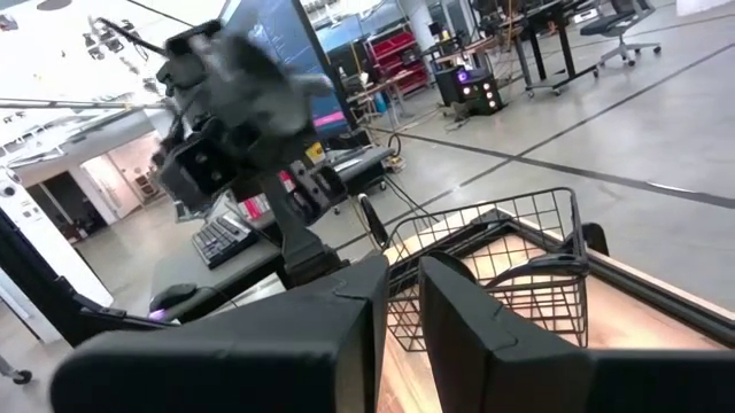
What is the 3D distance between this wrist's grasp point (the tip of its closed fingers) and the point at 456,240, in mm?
658

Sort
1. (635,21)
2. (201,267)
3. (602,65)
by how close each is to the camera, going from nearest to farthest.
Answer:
1. (201,267)
2. (635,21)
3. (602,65)

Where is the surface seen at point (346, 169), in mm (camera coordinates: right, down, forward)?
(-63, -114, 1097)

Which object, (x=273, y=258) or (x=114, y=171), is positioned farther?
(x=114, y=171)

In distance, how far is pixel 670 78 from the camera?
136.49 inches

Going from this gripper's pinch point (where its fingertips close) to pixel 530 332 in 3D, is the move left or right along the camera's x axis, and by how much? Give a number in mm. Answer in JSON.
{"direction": "right", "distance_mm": 17}

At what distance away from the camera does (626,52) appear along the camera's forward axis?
4.253 meters

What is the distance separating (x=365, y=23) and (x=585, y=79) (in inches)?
112.74

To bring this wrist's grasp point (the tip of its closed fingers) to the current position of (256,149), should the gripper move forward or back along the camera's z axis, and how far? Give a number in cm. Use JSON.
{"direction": "forward", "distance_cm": 20.1}

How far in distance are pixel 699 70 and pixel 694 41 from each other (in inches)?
42.32

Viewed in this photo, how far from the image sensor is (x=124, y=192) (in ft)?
16.349

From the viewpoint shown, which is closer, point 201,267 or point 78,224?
point 201,267

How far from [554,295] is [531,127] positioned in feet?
11.981

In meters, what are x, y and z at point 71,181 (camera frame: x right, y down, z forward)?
(-3.786, -0.339, 4.745)

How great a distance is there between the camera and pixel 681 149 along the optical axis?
2.361 meters

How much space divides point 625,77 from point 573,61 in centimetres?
98.3

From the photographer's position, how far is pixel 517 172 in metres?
3.034

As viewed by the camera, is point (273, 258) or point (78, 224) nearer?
point (273, 258)

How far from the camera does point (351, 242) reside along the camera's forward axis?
2.984 m

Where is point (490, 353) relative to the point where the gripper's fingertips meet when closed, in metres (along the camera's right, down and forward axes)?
(0.008, 0.004, -0.051)

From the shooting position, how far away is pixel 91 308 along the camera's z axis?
22.70 inches

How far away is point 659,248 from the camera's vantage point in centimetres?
170.6

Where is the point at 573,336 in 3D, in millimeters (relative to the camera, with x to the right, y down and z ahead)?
(253, 158, 457)

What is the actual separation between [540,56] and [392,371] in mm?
5063

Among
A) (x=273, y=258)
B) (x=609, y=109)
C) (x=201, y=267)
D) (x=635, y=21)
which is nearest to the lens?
(x=273, y=258)

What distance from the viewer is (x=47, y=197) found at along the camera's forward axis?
4636mm

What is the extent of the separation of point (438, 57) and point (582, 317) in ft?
17.198
